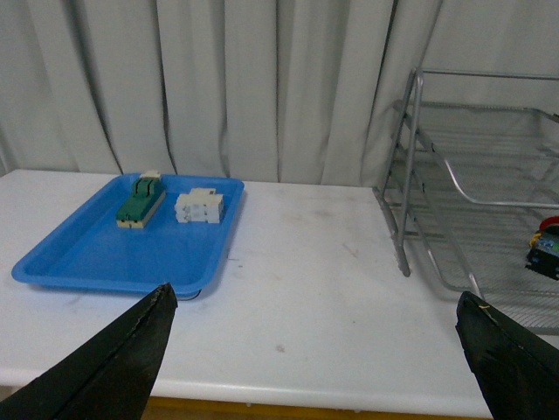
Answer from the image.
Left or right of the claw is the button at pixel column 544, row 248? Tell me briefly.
Hmm, right.

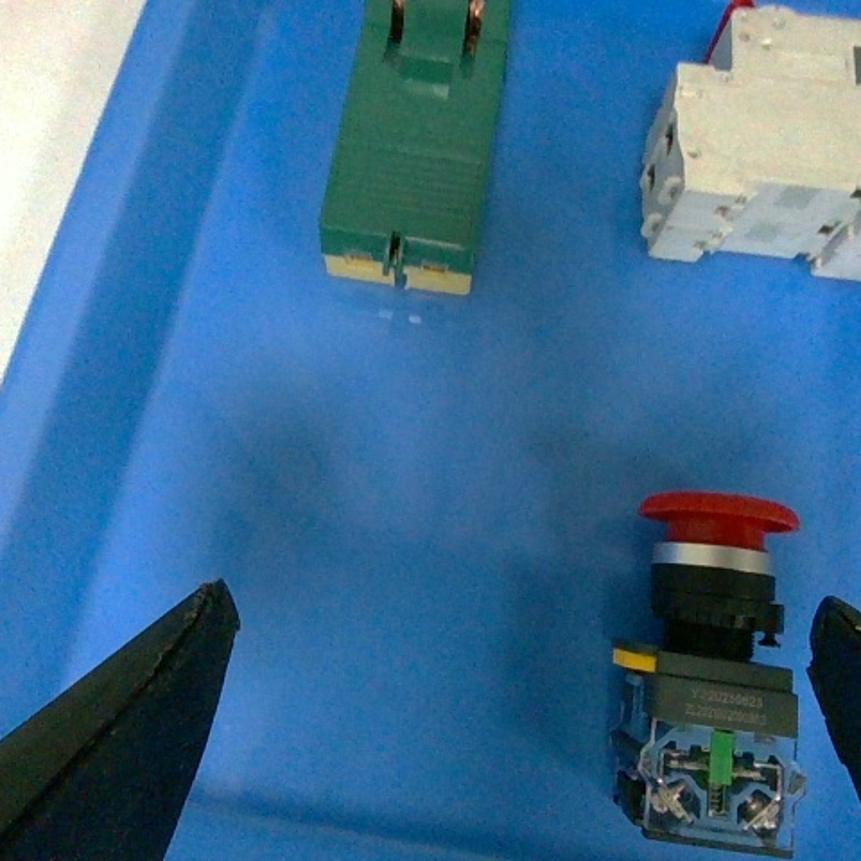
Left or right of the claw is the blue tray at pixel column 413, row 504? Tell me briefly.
Hmm, left.

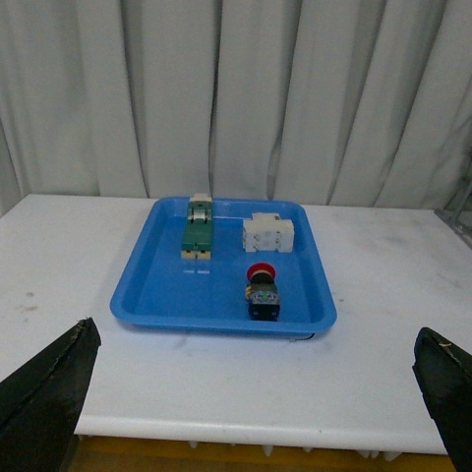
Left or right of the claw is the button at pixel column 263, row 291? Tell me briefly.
Hmm, right.

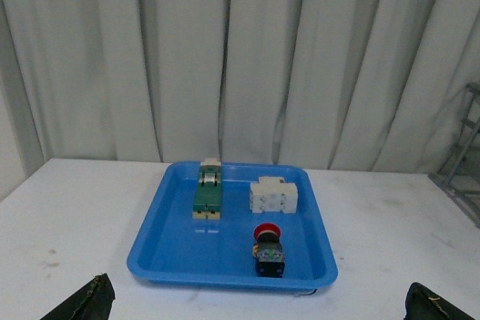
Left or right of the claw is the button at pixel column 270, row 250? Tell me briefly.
Hmm, right.

